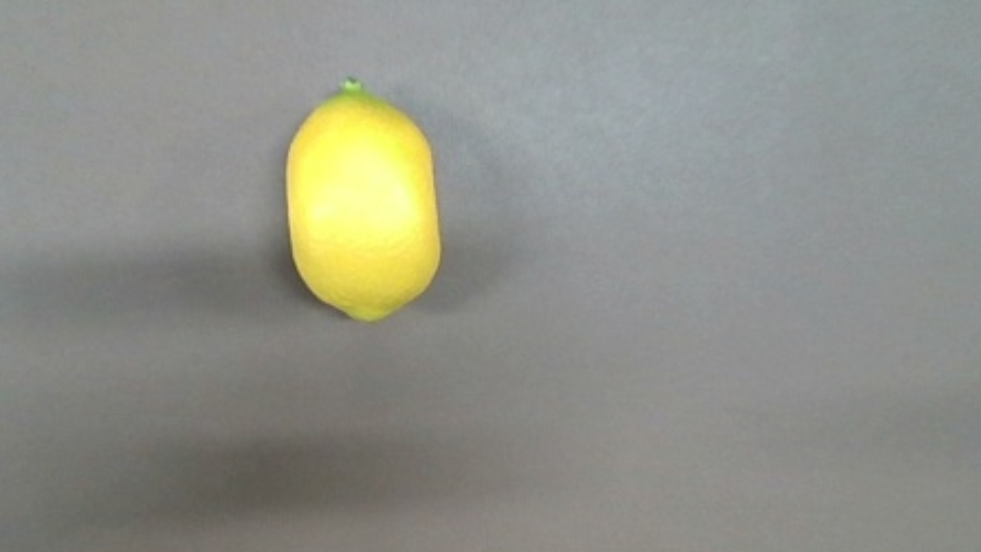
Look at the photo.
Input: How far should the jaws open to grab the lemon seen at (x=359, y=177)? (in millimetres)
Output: around 55 millimetres
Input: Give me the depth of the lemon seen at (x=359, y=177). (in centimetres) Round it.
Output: around 31 centimetres
